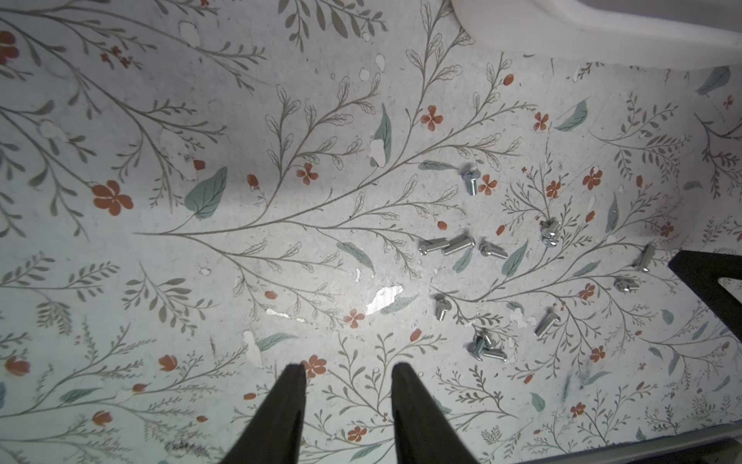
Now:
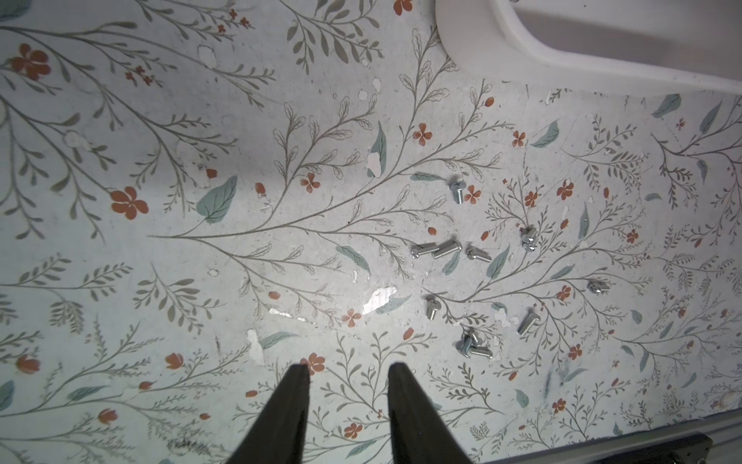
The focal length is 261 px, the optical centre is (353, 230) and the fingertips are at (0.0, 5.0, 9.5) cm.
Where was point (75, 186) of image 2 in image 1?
[53, 180]
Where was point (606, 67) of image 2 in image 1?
[655, 29]
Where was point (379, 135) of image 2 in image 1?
[383, 120]
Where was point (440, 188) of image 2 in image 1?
[452, 178]
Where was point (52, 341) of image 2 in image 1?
[41, 342]
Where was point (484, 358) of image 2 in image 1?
[498, 360]
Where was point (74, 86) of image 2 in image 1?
[46, 70]
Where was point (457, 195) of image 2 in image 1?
[471, 185]
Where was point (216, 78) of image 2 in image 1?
[200, 58]
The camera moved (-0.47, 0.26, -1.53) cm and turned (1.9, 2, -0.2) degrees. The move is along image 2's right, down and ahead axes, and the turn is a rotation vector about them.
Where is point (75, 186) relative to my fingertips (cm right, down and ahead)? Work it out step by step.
Same point in image 1: (53, 180)
Lens distortion: small
Without the rotation = (53, 180) rotated by (-1.9, -2, 0.2) degrees = (33, 186)
Parallax in x = 33 - 75 = -42 px
Pixels from centre = 33 - 353 = -320 px
Depth = (focal length · move right - pixels from centre · move ahead) / parallax = (261 · (-0.47) - (-320) · (-1.53)) / (-42) = (-122.67 - 489.6) / (-42) = -612.27 / (-42) = 14.6 cm
Right of the camera ≈ -15.6 cm
Down from the camera ≈ -2.3 cm
Offset = (right, down, depth) - fingertips = (-15.6, -2.3, 14.6) - (0.0, 5.0, 9.5) = (-15.6, -7.3, 5.1) cm
Between the fingers? no
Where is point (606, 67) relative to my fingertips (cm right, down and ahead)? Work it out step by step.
Same point in image 1: (655, 29)
Lens distortion: small
Without the rotation = (655, 29) rotated by (-1.9, -2, 0.2) degrees = (628, 51)
Parallax in x = 628 - 606 = 22 px
Pixels from centre = 628 - 353 = 275 px
Depth = (focal length · move right - pixels from centre · move ahead) / parallax = (261 · (-0.47) - 275 · (-1.53)) / 22 = (-122.67 - (-420.75)) / 22 = 298.08 / 22 = 13.5 cm
Right of the camera ≈ 13.2 cm
Down from the camera ≈ -7.9 cm
Offset = (right, down, depth) - fingertips = (13.2, -7.9, 13.5) - (0.0, 5.0, 9.5) = (13.2, -12.9, 4.0) cm
Between the fingers? no
